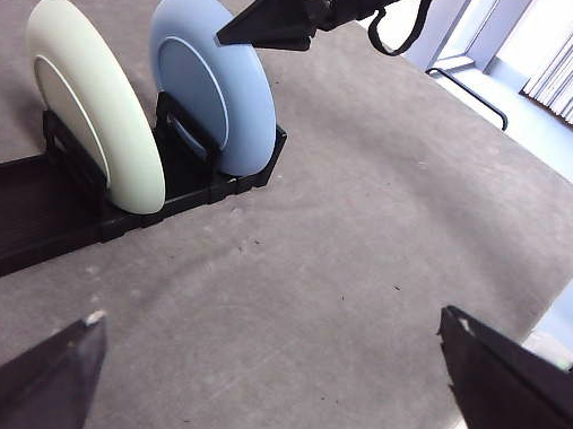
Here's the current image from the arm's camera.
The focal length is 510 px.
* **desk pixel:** (357,225)
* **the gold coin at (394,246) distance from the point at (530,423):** No gold coin in this image.
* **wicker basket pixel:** Not in this picture.
